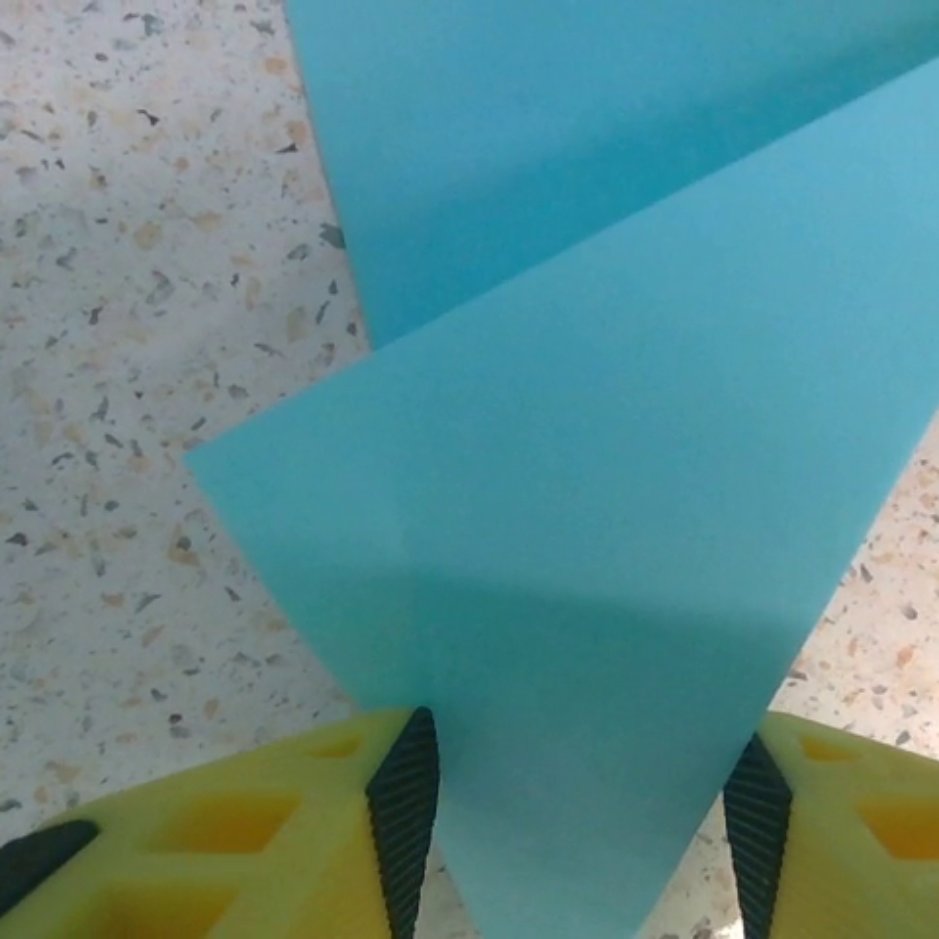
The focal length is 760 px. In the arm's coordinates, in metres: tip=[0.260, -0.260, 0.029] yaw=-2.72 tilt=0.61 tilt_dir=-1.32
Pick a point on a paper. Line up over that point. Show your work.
Paper: pixel (566, 523)
Spot straight below the gripper: (571, 730)
Error right in the image: about -0.001 m
Error up in the image: about 0.028 m
Image right, in the arm's axes = (cos(yaw), sin(yaw)) = (cos(-2.72), sin(-2.72)) = (-0.912, -0.409)
Image up, in the arm's axes = (-sin(yaw), cos(yaw)) = (0.409, -0.912)
Move = error right * image right + error up * image up = -0.001 * (-0.912, -0.409) + 0.028 * (0.409, -0.912) = (0.012, -0.025) m
Goal = tip + move = (0.260, -0.260) + (0.012, -0.025) = (0.272, -0.285) m
Distance to move = sqrt(0.012^2 + (-0.025)^2) = 0.028 m
Lined up already (within 0.02 m)? 0.028 >= 0.02, so no
